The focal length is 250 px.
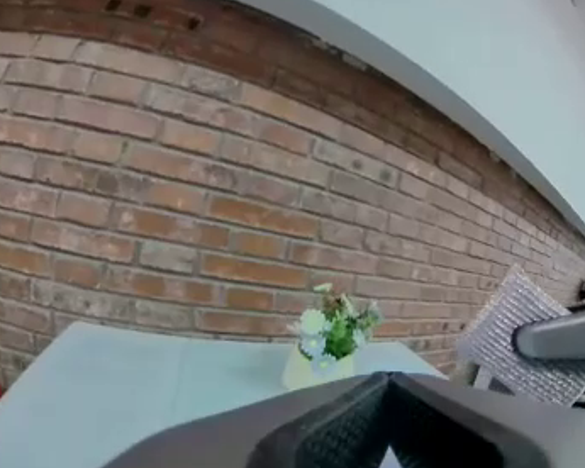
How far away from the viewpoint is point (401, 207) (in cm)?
63.3

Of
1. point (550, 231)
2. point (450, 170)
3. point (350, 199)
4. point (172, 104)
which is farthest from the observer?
point (550, 231)

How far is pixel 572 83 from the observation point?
0.64 meters

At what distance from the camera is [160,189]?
0.50 m

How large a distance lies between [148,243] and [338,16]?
0.55 m

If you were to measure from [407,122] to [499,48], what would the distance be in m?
0.39

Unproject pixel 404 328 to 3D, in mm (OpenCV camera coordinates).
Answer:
(321, 285, 679)

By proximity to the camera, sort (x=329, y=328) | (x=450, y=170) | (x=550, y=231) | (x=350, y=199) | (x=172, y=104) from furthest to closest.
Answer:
(x=550, y=231) > (x=450, y=170) > (x=350, y=199) > (x=172, y=104) > (x=329, y=328)

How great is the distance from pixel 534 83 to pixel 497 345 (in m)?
0.99

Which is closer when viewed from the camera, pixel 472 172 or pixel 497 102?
pixel 497 102

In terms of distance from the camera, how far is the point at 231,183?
1.740 ft

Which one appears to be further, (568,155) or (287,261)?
(568,155)

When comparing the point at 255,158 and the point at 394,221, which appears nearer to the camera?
the point at 255,158

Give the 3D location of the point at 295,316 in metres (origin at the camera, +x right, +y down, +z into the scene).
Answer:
(0.002, 0.190, 0.590)

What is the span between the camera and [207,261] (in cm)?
53.5

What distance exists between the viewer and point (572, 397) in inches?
3.72

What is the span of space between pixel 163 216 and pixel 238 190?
0.15m

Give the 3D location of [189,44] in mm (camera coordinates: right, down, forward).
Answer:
(-230, -372, 473)

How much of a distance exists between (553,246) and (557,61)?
0.98 metres

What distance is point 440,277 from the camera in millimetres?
696

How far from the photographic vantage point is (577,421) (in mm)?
27

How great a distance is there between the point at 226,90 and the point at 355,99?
286 mm

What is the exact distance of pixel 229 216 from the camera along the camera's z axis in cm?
53.6
